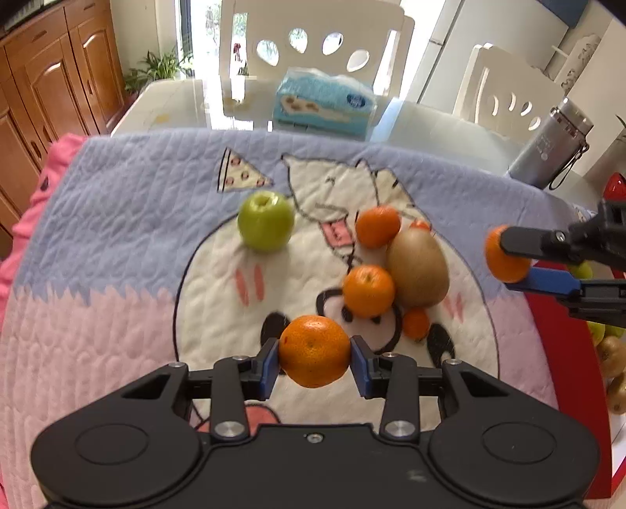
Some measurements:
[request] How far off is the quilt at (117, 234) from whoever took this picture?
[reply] 220 millimetres
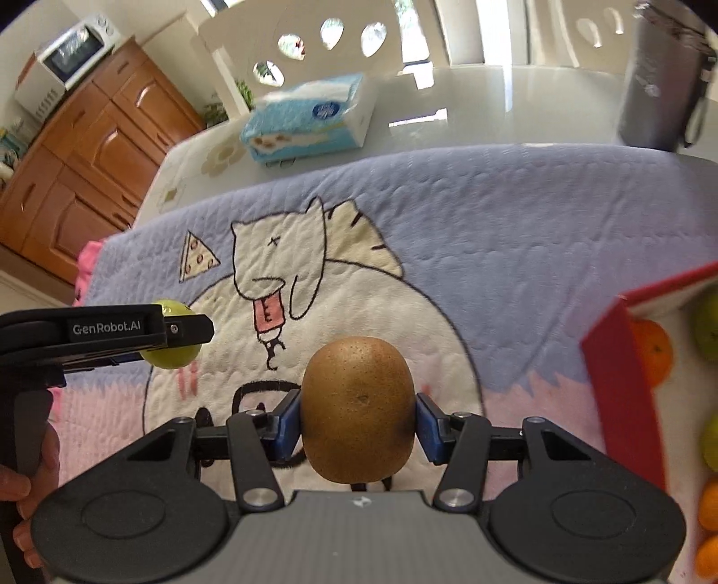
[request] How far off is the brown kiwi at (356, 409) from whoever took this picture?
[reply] 108 millimetres
